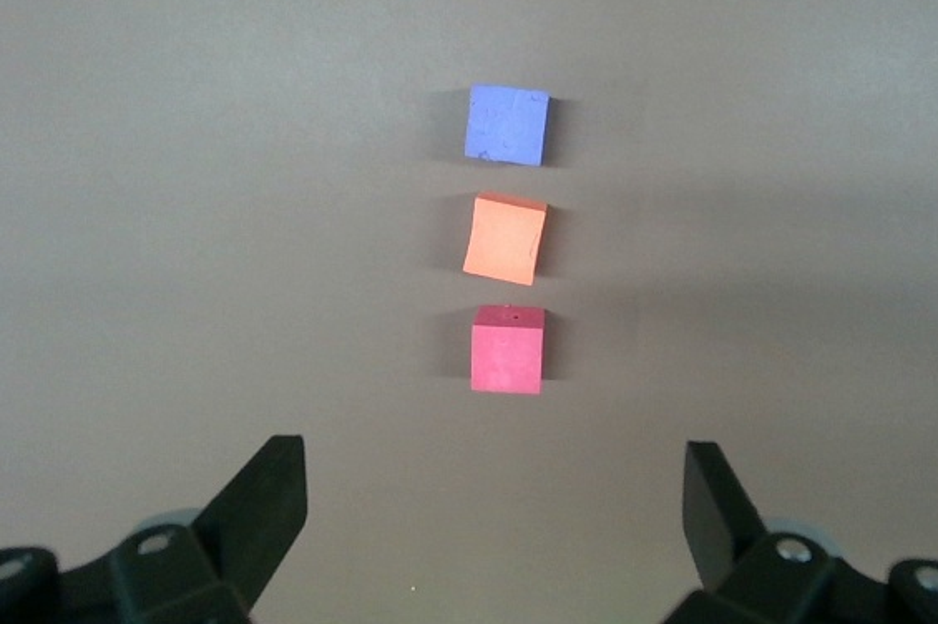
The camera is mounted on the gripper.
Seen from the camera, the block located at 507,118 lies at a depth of 51.2 cm.
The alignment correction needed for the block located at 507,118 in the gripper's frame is 1.4 cm left and 12.3 cm up.
